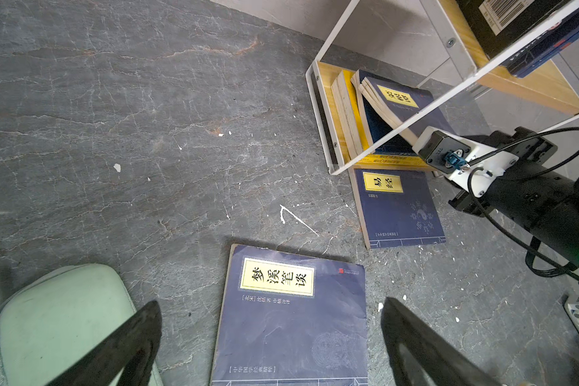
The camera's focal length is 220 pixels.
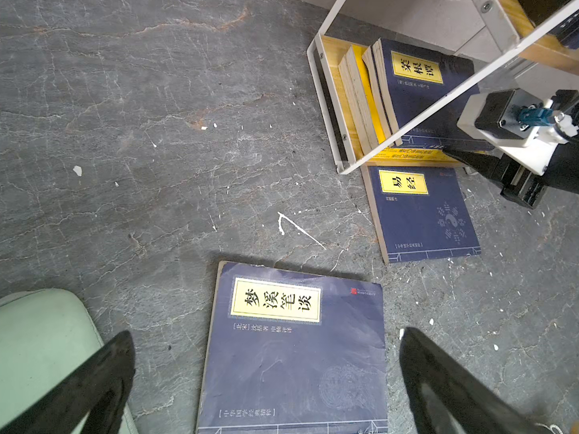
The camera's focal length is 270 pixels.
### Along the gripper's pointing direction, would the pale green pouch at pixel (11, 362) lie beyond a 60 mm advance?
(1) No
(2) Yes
(1)

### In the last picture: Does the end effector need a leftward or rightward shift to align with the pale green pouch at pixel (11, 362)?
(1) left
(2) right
(1)

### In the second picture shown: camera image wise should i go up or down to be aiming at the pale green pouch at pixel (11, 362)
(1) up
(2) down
(2)

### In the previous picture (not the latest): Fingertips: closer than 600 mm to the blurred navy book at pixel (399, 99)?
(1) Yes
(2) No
(1)

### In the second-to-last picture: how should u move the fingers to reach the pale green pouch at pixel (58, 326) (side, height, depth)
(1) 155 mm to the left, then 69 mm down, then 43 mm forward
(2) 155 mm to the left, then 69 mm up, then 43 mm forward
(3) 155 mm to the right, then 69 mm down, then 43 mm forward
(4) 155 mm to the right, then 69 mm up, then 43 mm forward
(1)

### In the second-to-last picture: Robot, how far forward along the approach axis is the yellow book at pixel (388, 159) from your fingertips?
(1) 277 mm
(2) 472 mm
(1)

